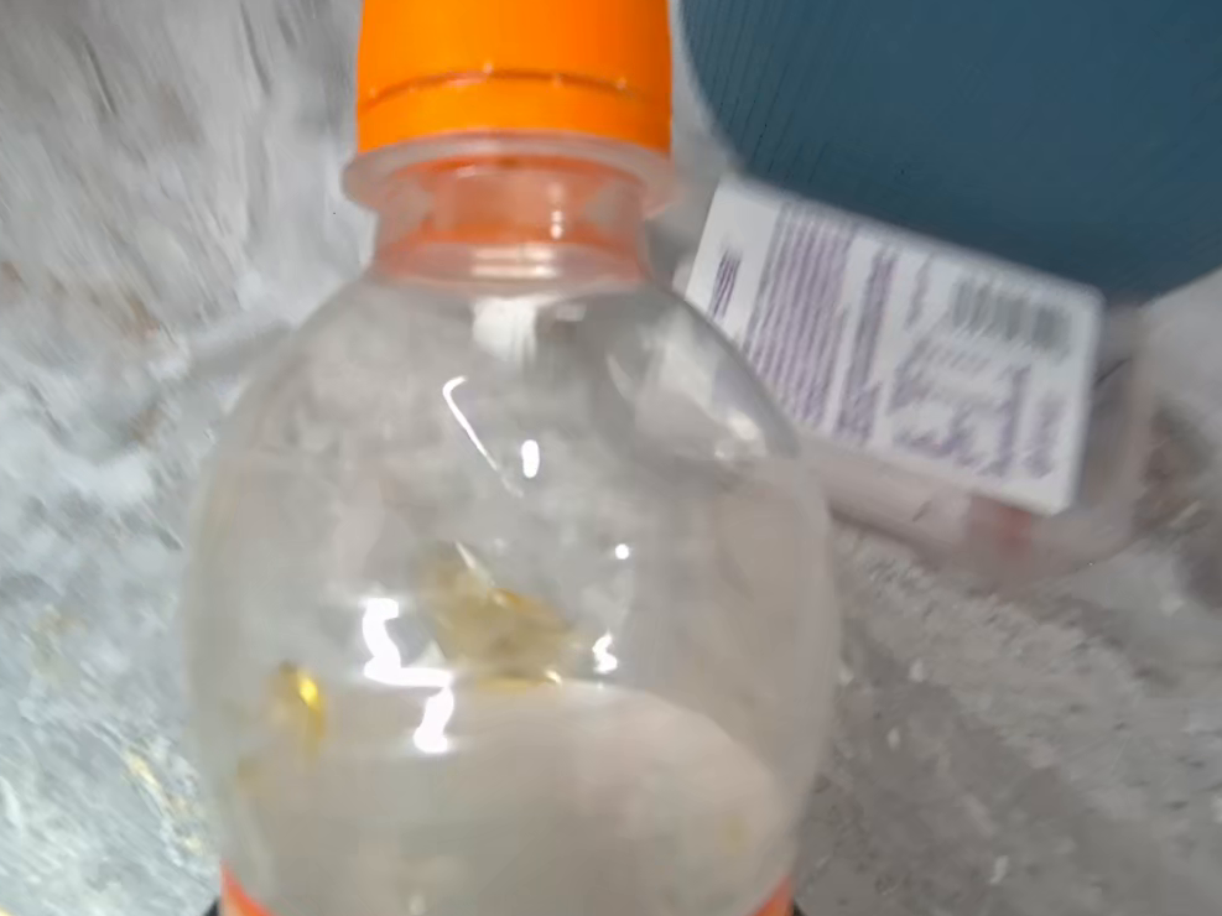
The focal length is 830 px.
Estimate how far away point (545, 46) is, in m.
0.079
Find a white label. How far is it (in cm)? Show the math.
Pixel: (915, 348)
Edges: (687, 282), (1089, 408)
Apparent size = sqrt((1089 - 687)**2 + (408 - 282)**2) = 421 px
Actual size ~ 9.4 cm
Distance from the camera = focal length * actual size / apparent size = 830 * 9.4 / 421 = 18.5 cm
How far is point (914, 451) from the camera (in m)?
0.186
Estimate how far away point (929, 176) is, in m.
0.196
